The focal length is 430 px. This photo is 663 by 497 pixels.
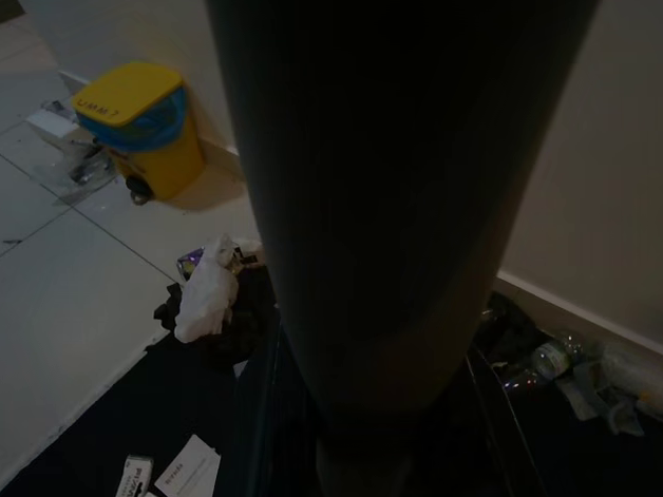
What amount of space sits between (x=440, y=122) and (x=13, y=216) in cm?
110.9

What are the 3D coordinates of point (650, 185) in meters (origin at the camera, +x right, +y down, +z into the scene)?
(0.316, -0.063, 0.409)

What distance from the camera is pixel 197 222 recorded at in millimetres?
839

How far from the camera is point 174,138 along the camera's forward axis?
81.0 centimetres

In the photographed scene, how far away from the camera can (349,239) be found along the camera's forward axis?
52 millimetres

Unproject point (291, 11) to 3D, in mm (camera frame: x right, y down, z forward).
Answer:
(-4, -22, 39)

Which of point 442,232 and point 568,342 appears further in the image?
point 568,342

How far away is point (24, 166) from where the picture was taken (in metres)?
0.995

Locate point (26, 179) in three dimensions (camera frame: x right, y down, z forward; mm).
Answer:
(-701, -158, 966)

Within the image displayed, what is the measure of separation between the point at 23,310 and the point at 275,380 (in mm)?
893

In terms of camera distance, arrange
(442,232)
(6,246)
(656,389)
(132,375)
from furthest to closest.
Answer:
(6,246) > (132,375) > (656,389) > (442,232)

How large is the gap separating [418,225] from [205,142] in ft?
3.017

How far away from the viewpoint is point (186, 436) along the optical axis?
576mm

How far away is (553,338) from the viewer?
0.594 m

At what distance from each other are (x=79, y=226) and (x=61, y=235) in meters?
0.038

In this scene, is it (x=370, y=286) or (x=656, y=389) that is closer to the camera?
(x=370, y=286)

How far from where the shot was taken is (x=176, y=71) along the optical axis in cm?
80.3

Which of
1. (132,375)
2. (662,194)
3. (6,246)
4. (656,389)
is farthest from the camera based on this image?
(6,246)

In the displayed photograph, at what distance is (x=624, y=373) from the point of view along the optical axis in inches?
21.12

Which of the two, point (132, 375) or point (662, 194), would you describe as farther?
point (132, 375)

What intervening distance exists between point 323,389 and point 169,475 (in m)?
0.595

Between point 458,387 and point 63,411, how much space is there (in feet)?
2.421

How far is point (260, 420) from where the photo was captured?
6.1cm
